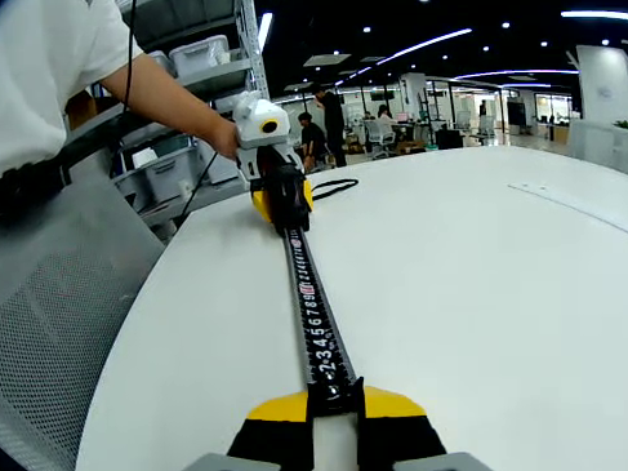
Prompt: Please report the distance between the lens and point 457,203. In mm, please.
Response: 338 mm.

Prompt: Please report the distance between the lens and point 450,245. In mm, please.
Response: 238 mm.

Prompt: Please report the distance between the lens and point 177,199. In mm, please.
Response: 1222 mm.

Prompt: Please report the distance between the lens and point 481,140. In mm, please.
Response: 4456 mm.

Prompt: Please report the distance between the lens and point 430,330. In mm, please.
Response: 149 mm.

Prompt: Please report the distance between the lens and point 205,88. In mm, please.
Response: 1123 mm.

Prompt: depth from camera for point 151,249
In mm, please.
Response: 406 mm.

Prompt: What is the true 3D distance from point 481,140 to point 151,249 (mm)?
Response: 5752 mm.

